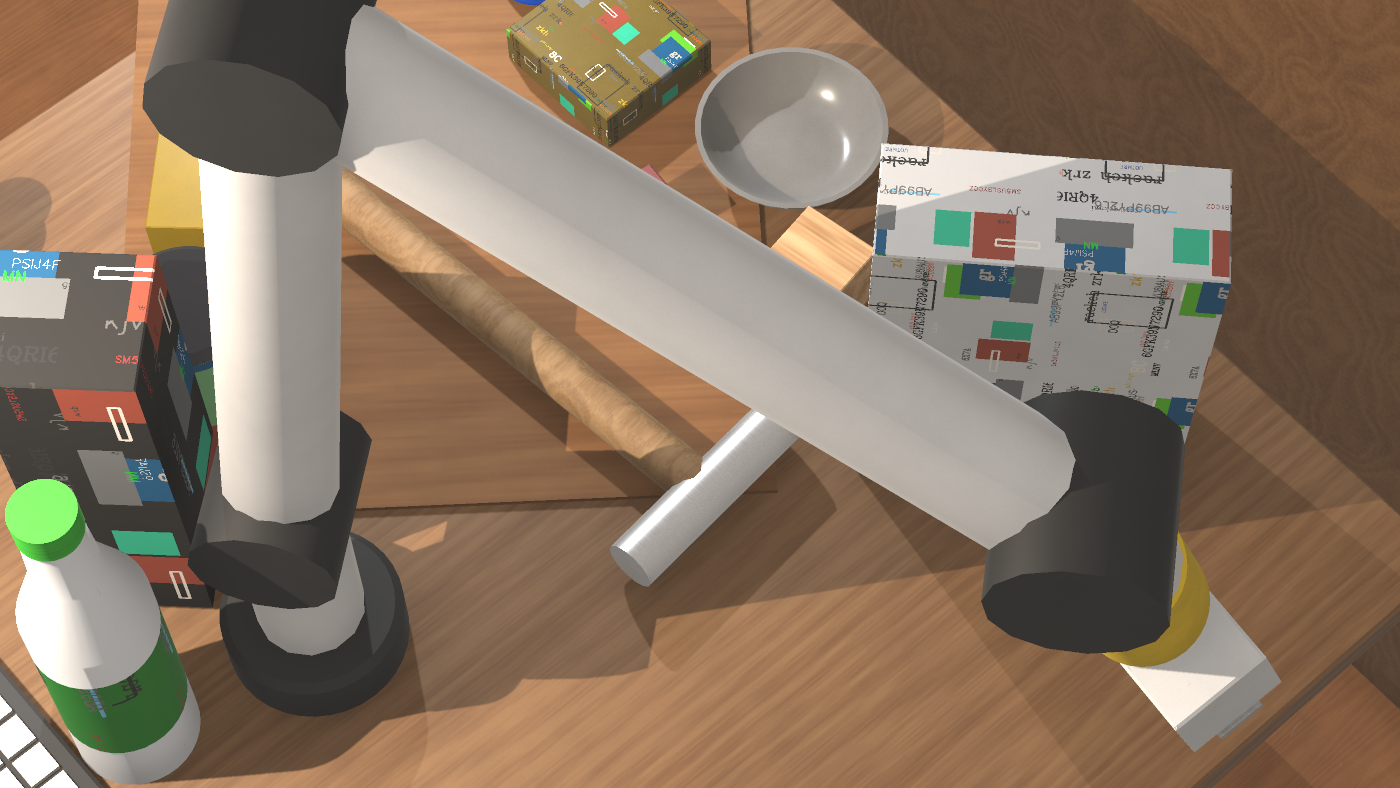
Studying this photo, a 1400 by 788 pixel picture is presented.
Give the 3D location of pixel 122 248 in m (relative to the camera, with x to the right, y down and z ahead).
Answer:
(-0.303, -0.076, 1.563)

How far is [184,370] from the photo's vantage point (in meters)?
1.368

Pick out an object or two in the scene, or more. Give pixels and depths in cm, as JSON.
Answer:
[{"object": "bottle", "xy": [99, 641], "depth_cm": 129.0}]

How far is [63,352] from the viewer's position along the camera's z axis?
1.276m

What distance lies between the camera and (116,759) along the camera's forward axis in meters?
1.390

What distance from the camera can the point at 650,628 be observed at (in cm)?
145.5

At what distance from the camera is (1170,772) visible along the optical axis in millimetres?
1417

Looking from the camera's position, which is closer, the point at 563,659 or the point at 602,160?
the point at 602,160

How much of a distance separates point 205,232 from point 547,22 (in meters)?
0.522

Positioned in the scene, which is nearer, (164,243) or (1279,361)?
(164,243)

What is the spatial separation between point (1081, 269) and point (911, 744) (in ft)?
0.848

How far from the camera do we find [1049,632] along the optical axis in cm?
108.7

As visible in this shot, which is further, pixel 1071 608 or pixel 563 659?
pixel 563 659

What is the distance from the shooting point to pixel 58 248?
1.563 m

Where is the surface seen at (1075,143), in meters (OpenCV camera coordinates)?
(0.254, -0.169, 2.012)

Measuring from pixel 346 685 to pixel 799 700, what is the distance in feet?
0.712

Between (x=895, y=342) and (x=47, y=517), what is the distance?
39.0 centimetres

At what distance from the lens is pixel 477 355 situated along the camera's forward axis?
152.7 cm
